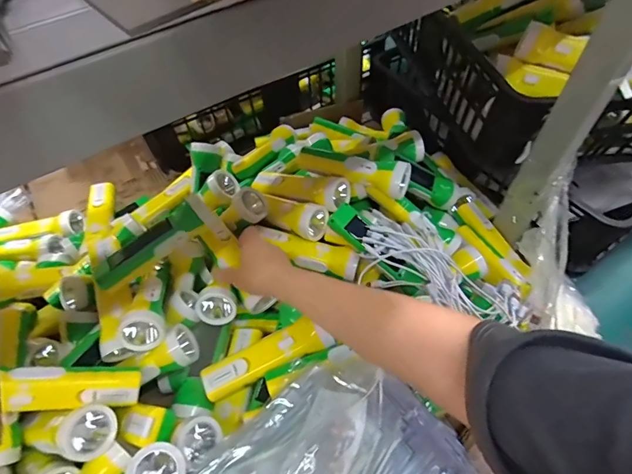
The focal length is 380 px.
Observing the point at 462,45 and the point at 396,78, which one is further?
the point at 396,78

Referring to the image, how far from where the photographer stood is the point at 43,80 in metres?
0.152

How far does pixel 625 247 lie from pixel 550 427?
622 mm

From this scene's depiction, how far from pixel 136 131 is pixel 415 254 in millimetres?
390

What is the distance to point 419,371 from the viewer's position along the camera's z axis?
32.0 cm

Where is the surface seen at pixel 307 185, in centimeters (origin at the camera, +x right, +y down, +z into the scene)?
(-1.3, -7.9, 58.5)

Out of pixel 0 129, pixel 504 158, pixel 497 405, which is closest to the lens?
pixel 0 129

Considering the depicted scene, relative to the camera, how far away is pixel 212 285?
0.524 meters

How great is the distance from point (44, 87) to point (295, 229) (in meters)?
0.416

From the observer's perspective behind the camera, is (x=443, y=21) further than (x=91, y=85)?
Yes

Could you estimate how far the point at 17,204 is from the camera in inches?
31.45

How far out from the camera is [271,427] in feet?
1.338

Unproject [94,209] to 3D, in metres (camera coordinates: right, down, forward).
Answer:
(-0.393, -0.048, 0.678)

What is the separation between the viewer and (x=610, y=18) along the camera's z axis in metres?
0.346

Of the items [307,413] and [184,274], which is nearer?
[307,413]

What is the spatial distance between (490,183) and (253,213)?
1.499 ft

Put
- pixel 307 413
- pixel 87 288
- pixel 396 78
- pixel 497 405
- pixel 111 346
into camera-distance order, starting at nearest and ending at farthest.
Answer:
pixel 497 405, pixel 307 413, pixel 111 346, pixel 87 288, pixel 396 78

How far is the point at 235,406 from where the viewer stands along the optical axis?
1.568ft

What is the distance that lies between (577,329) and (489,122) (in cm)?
32.4

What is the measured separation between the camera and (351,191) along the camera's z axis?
0.597 metres

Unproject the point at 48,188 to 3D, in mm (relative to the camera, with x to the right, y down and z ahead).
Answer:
(-571, -105, 818)

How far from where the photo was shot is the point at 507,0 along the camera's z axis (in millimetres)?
647

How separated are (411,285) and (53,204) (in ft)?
2.448
